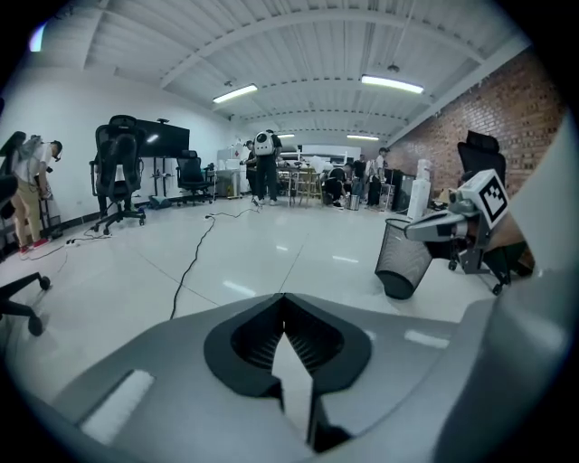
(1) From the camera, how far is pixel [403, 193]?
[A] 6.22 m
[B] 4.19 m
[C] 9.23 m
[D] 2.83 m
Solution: D
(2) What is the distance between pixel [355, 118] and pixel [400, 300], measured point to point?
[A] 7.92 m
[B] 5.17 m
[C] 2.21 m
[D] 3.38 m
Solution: B
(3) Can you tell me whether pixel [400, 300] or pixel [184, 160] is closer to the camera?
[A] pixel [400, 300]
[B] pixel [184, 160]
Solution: A
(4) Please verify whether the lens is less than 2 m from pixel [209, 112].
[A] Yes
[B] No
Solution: B
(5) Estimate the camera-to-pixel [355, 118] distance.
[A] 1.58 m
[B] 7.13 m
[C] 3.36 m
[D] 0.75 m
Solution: C
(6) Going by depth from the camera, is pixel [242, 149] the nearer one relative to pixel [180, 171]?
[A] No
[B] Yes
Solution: A
